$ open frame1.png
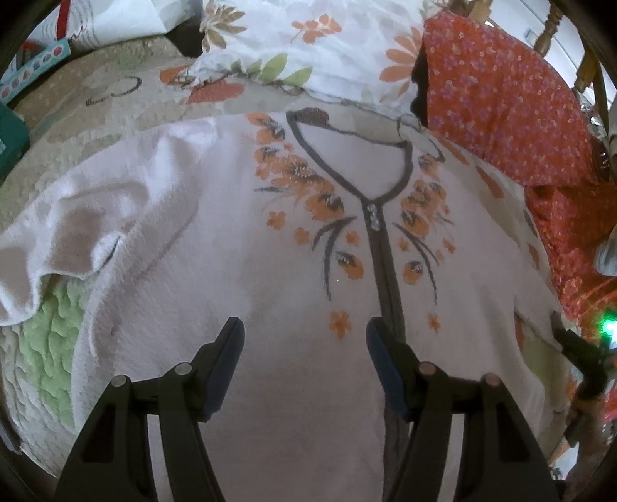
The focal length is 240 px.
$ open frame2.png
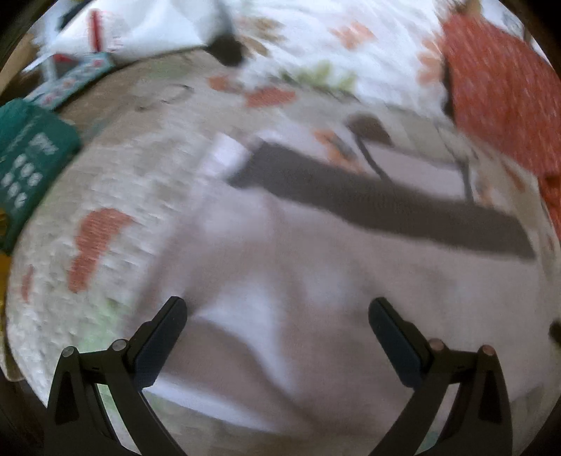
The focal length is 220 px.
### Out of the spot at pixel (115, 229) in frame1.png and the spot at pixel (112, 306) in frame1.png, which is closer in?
spot at pixel (112, 306) in frame1.png

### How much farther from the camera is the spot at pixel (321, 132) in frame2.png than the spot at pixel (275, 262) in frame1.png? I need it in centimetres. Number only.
7.2

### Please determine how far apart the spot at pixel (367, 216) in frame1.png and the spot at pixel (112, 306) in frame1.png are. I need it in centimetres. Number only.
22.4

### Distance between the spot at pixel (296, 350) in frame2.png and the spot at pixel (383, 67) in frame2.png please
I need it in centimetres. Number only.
41.0

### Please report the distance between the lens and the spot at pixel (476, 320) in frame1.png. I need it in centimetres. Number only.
17.7

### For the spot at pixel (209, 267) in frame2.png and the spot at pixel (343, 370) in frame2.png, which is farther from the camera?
spot at pixel (209, 267) in frame2.png

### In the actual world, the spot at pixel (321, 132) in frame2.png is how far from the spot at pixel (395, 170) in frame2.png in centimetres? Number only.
10.2

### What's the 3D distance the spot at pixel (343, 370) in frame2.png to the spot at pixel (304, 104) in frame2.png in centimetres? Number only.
33.0

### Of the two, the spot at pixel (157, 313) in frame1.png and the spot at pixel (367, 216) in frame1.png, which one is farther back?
spot at pixel (367, 216) in frame1.png

